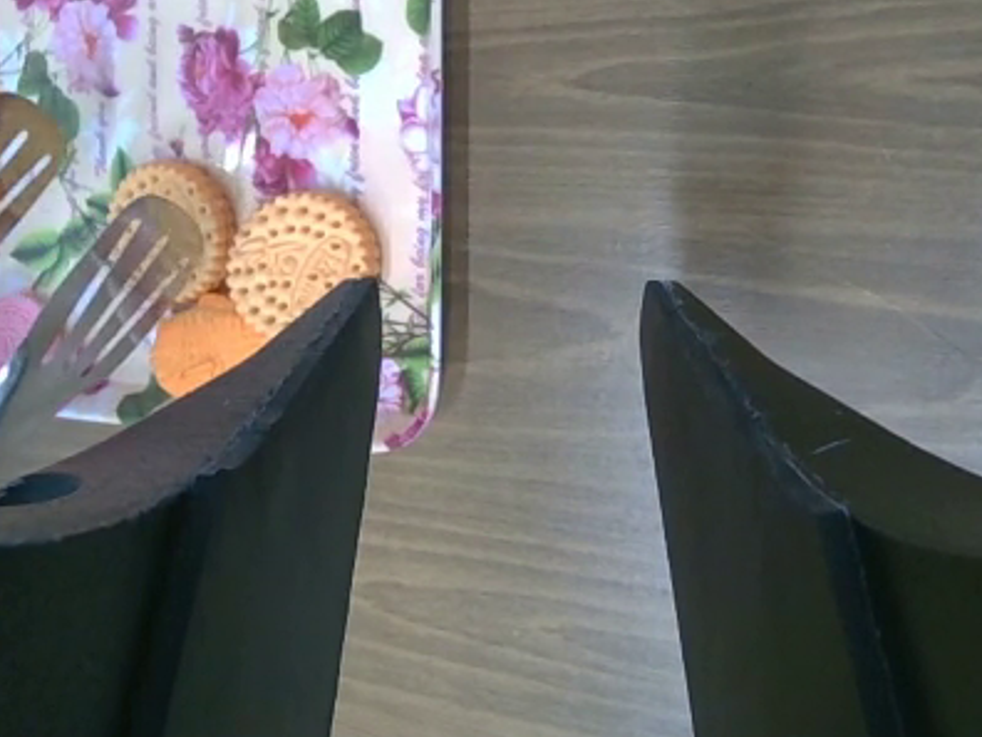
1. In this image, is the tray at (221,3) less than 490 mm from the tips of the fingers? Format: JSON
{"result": true}
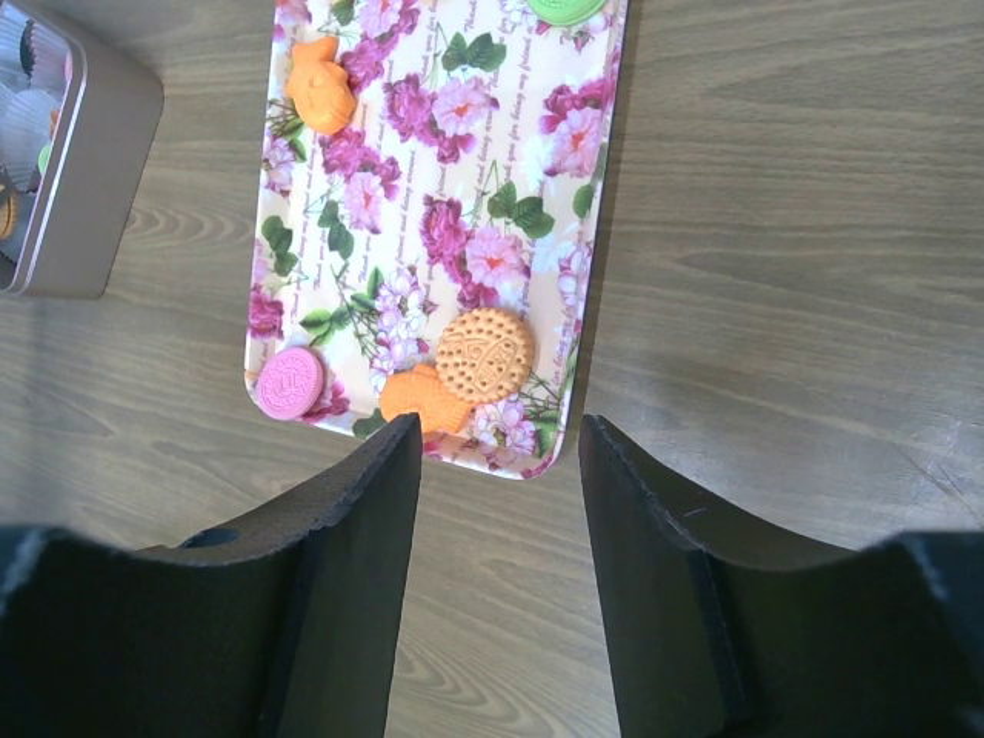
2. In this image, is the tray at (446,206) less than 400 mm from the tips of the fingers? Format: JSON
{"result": true}
